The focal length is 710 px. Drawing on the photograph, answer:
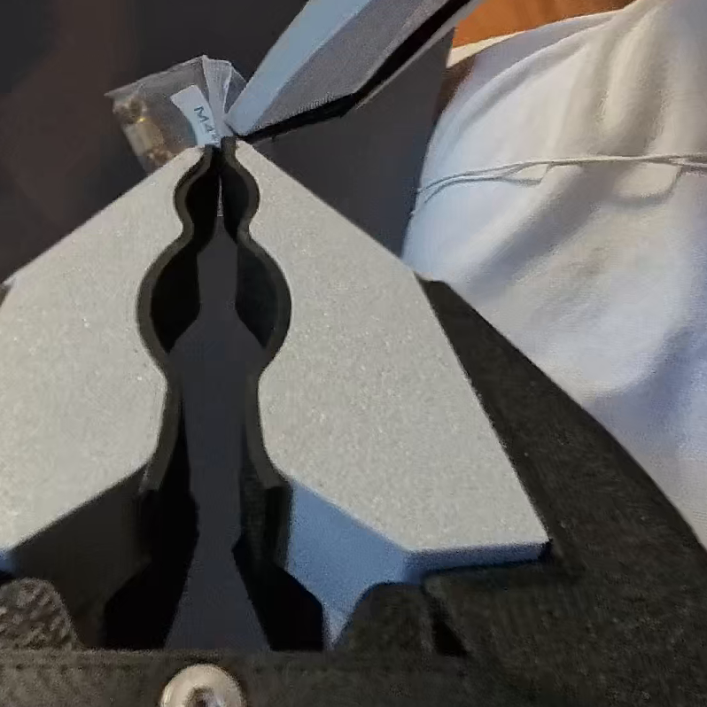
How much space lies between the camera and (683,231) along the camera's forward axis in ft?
0.77

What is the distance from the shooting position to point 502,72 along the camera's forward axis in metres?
0.30

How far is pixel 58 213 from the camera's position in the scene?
0.653 feet

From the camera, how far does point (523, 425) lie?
0.273 feet

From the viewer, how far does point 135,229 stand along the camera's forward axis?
100 millimetres

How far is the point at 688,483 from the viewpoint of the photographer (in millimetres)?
226

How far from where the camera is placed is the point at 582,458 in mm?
81
